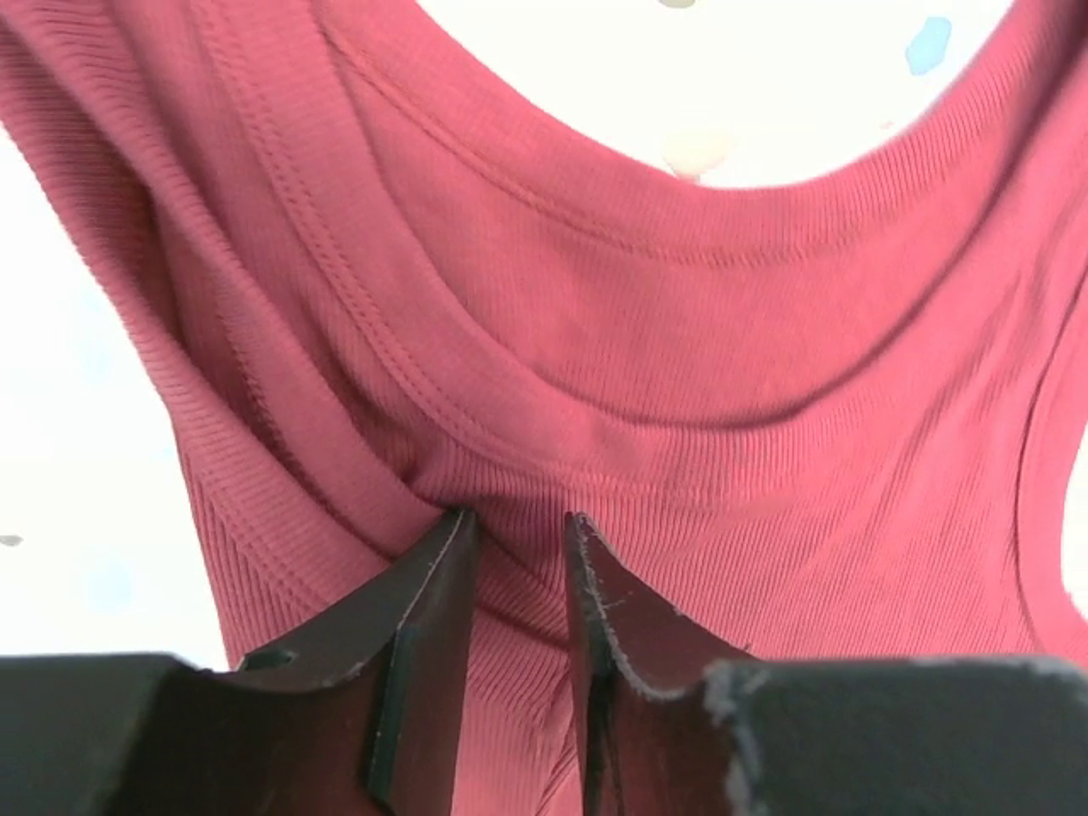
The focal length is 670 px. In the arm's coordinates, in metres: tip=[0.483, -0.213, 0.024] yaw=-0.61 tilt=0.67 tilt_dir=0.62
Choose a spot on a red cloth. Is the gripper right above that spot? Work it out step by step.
Red cloth: pixel (405, 301)
Spot straight below the gripper: (514, 517)
Offset right in the picture ≈ -0.023 m
Offset up in the picture ≈ 0.049 m
Picture right, in the arm's axes = (cos(yaw), sin(yaw)) = (cos(-0.61), sin(-0.61)) = (0.820, -0.573)
Picture up, in the arm's axes = (-sin(yaw), cos(yaw)) = (0.573, 0.820)
Move = offset right × picture right + offset up × picture up = -0.023 × (0.820, -0.573) + 0.049 × (0.573, 0.820) = (0.009, 0.053) m
New position = tip + move = (0.483, -0.213) + (0.009, 0.053) = (0.492, -0.160) m
Distance to move = √(0.009² + 0.053²) = 0.054 m
Lined up (within 0.02 m)? 0.054 ≥ 0.02, so no
